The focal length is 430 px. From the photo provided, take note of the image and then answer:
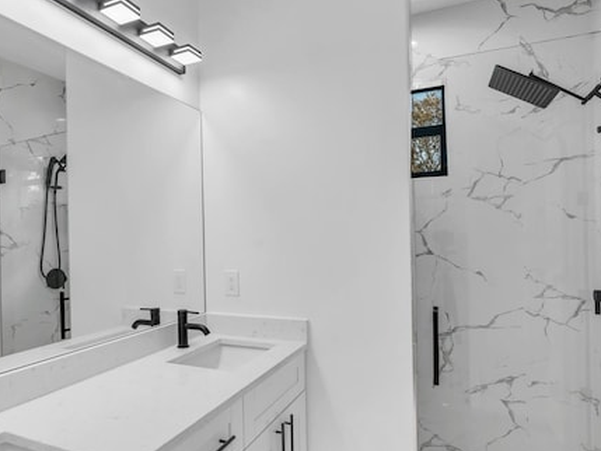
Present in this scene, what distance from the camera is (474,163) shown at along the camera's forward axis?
2.20 m

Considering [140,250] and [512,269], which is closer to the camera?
[140,250]

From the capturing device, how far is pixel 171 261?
6.29ft

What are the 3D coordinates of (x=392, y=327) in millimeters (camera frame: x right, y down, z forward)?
(370, 417, 1791)

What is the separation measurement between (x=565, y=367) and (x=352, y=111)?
145cm

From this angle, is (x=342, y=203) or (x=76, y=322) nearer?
(x=76, y=322)

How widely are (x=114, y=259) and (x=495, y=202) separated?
1.77 m

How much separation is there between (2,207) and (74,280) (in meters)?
0.38

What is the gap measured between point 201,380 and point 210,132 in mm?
1194

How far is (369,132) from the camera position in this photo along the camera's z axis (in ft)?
6.05

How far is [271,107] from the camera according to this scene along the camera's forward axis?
197 centimetres

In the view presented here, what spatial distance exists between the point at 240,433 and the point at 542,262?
156 cm

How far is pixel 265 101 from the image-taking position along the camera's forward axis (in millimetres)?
1977

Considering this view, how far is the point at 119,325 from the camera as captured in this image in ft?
5.35

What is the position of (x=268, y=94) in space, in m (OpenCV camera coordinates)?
(-0.15, -0.60, 1.97)

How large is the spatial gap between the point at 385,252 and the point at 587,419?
1.11 m

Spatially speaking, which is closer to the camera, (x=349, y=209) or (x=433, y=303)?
(x=349, y=209)

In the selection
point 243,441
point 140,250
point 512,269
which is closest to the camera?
point 243,441

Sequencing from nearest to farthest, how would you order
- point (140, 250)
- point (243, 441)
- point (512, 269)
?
point (243, 441) → point (140, 250) → point (512, 269)

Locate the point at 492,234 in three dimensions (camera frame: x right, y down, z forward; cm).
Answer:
(92, 5, 219)

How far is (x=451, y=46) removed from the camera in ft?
7.19

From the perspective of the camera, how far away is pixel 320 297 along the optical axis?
188cm

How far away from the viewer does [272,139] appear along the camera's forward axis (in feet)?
6.43
